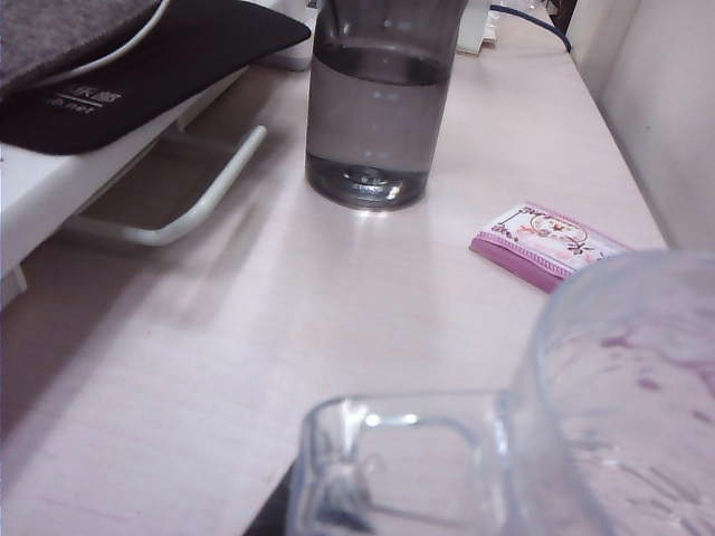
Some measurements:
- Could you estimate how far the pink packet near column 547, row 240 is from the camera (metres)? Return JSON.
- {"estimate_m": 0.256}
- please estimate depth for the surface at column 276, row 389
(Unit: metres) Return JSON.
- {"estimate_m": 0.176}
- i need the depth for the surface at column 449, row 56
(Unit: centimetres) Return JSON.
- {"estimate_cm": 24.1}
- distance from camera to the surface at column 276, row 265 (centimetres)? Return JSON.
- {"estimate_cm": 22.6}
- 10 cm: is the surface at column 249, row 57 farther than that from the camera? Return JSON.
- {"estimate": true}
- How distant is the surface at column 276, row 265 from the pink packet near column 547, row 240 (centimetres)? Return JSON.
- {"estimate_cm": 13.6}
